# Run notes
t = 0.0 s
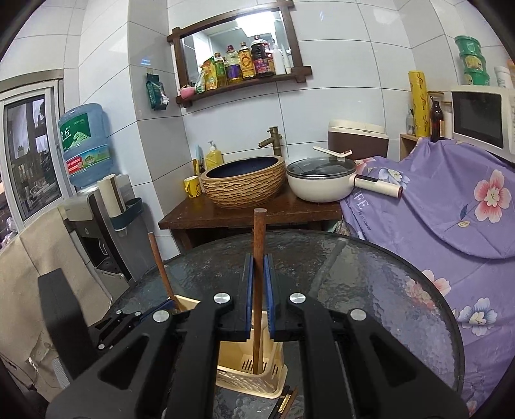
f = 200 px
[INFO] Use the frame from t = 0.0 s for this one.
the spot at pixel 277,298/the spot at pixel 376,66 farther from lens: the spot at pixel 376,66
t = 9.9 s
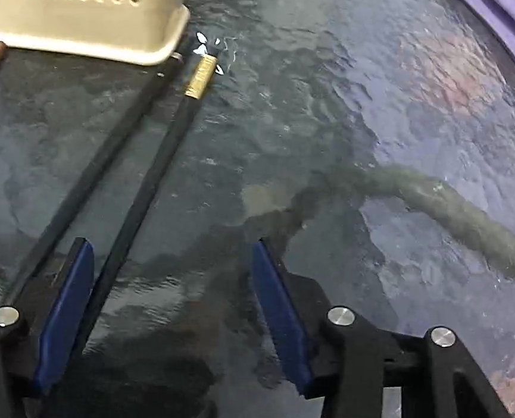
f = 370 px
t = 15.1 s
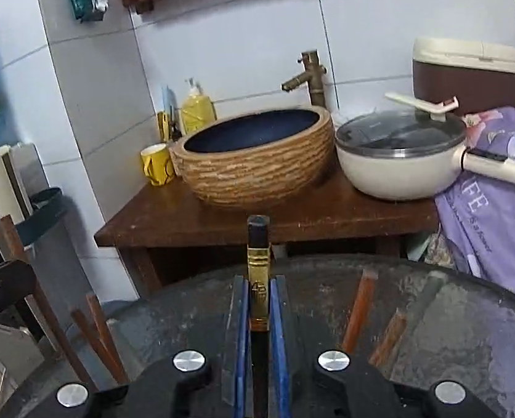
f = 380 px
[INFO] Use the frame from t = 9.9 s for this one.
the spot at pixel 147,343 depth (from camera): 117 mm
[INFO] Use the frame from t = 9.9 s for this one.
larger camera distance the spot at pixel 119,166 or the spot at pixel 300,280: the spot at pixel 119,166
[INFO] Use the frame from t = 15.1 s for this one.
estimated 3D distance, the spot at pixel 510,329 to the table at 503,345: 30 mm
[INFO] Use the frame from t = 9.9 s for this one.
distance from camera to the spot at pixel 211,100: 174 mm
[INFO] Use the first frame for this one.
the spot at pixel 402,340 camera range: 207 mm
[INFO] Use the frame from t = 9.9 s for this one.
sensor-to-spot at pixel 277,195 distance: 156 mm
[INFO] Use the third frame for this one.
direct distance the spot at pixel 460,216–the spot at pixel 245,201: 444 mm
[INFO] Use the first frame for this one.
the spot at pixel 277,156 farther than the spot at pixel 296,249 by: 437 mm
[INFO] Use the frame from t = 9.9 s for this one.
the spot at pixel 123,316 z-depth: 119 mm
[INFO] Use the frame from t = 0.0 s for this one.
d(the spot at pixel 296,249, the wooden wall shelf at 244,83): 848 mm
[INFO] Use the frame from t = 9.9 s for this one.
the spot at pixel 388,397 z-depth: 125 mm
